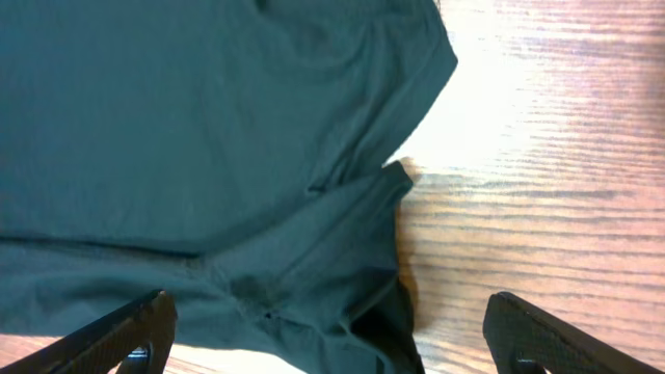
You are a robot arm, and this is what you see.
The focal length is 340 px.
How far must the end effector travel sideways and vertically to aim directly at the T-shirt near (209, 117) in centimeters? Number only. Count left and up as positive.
(10.1, 0.6)
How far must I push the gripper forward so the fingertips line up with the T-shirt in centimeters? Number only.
20.4
